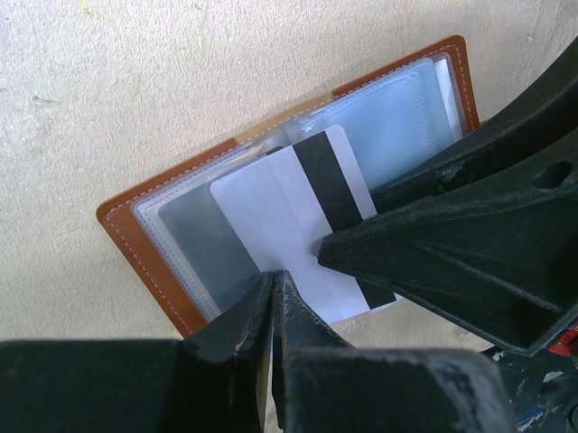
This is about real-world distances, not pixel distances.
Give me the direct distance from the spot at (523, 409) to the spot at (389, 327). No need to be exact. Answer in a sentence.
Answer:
Between the spot at (523, 409) and the spot at (389, 327), the distance is 138mm.
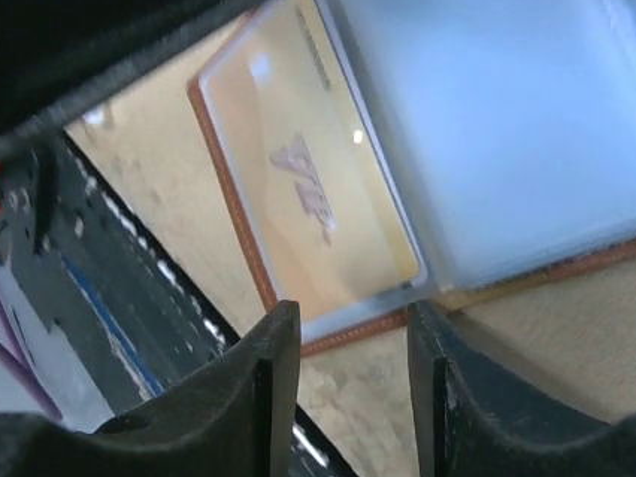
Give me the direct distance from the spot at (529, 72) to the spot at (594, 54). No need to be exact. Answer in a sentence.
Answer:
Between the spot at (529, 72) and the spot at (594, 54), the distance is 13mm.
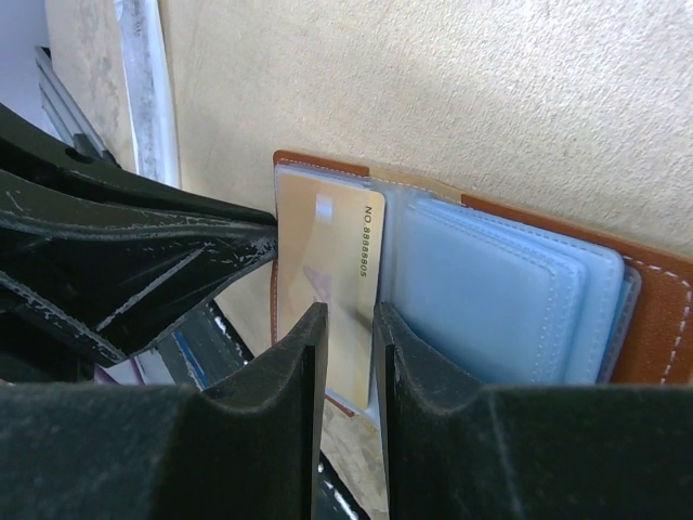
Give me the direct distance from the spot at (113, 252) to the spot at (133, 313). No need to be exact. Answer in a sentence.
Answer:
Between the spot at (113, 252) and the spot at (133, 313), the distance is 29mm.
